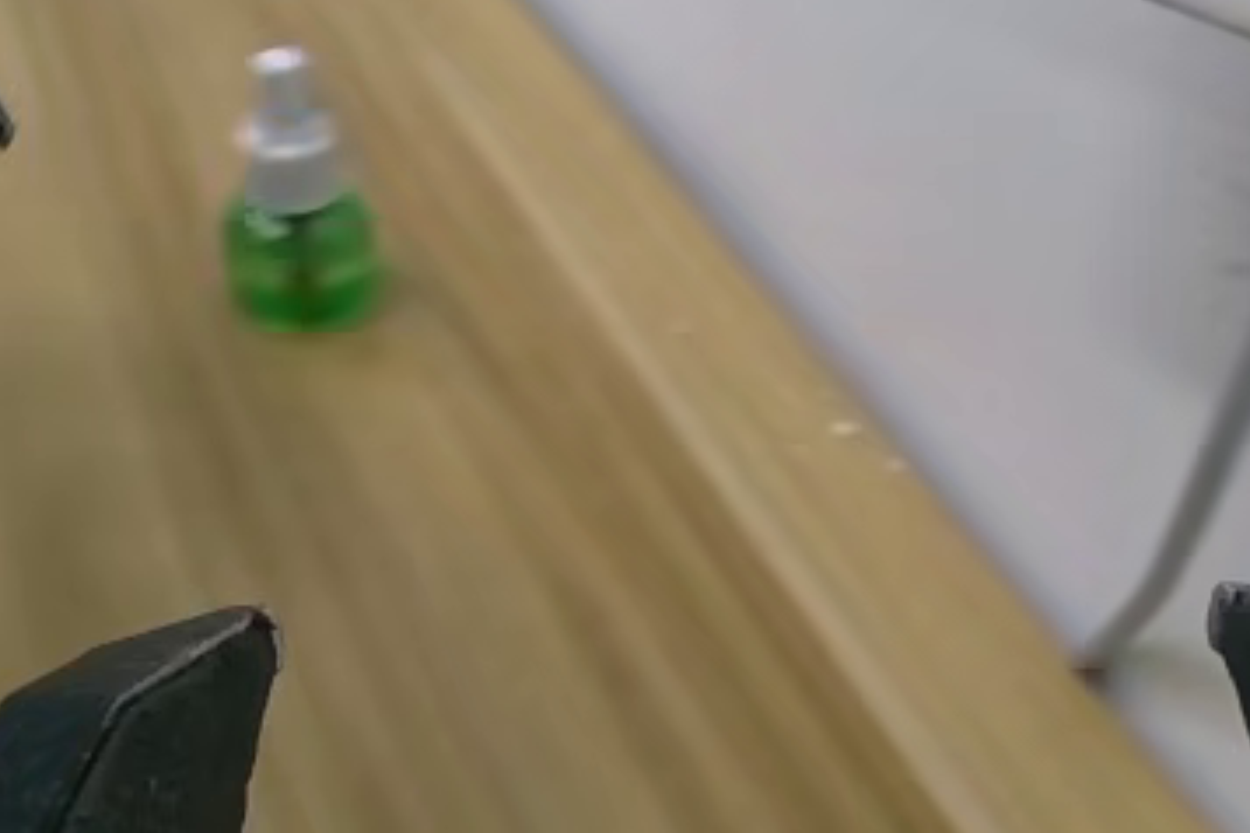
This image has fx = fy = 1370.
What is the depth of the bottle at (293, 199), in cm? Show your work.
Actual size ≈ 7.6 cm
Endpoints: (271, 52), (313, 325)
Size in pixels = √((313 − 271)² + (325 − 52)²) = 276 px
Distance = focal length × actual size ÷ size in pixels = 1370 × 7.6 ÷ 276 = 37.7 cm
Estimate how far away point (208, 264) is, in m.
0.409
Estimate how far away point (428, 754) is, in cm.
29.5
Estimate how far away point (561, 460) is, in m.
0.363
